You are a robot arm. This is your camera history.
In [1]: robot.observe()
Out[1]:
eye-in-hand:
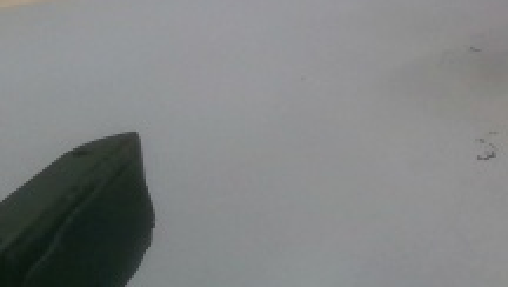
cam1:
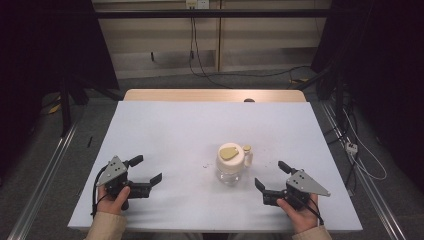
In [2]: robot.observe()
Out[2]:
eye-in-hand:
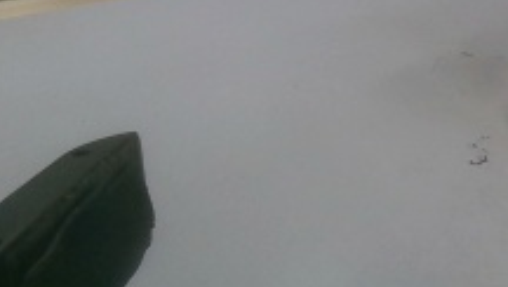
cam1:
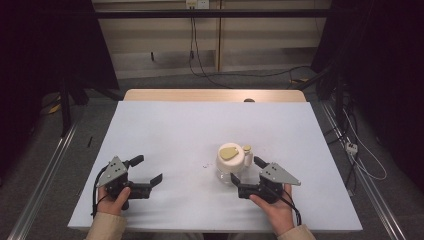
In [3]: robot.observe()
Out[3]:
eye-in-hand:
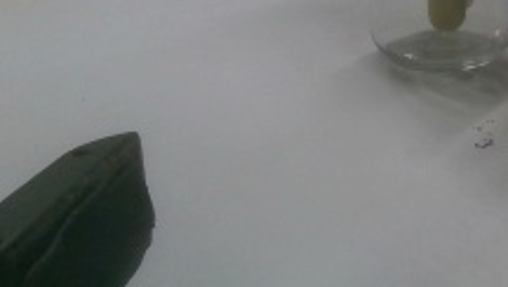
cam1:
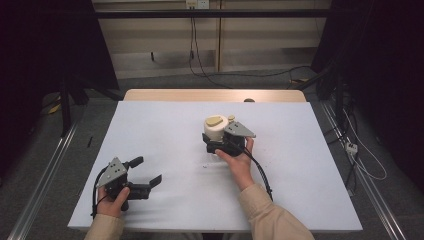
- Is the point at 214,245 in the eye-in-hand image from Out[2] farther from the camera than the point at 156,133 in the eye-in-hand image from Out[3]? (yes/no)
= no
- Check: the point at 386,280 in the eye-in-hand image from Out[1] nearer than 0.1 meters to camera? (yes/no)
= no
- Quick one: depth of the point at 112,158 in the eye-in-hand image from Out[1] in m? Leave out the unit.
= 0.080
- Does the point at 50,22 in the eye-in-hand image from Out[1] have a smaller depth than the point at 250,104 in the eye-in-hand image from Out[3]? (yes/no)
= no
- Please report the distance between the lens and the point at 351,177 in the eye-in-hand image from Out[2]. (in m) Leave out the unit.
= 0.241
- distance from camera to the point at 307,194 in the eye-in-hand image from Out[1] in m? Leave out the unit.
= 0.226
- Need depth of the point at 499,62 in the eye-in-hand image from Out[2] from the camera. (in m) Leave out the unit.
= 0.340
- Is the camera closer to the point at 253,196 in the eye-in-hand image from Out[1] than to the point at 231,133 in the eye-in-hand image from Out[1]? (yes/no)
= yes
